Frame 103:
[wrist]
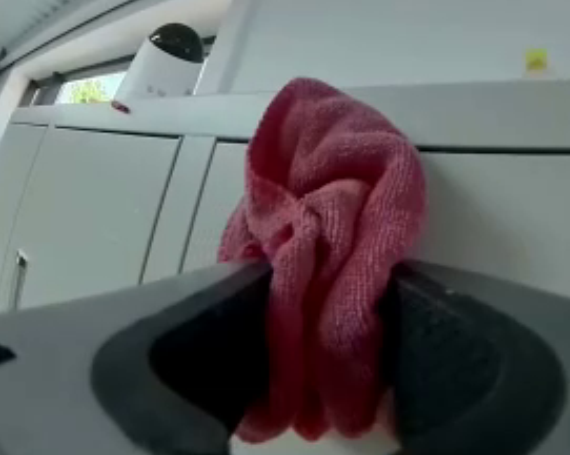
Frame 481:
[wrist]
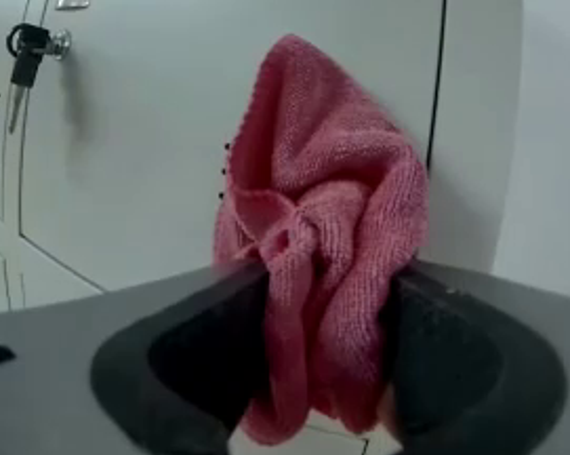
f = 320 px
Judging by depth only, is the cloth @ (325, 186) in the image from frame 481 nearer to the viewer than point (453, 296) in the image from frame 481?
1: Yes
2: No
2
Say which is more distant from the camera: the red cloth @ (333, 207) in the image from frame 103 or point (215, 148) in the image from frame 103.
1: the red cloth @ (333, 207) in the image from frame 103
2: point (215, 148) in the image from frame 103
2
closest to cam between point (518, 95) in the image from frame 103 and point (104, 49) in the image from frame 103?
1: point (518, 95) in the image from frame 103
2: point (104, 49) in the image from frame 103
1
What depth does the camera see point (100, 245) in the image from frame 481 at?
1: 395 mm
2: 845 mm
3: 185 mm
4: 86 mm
3
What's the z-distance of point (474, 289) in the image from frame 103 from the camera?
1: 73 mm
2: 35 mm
1
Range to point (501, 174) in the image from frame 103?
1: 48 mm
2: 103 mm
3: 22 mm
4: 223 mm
2
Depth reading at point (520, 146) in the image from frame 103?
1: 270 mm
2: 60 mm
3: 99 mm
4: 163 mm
3
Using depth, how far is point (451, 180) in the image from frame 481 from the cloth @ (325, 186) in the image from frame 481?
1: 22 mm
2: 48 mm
2
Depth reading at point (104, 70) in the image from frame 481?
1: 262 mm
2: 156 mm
2
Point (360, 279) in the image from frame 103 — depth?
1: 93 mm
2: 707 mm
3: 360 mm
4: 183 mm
1
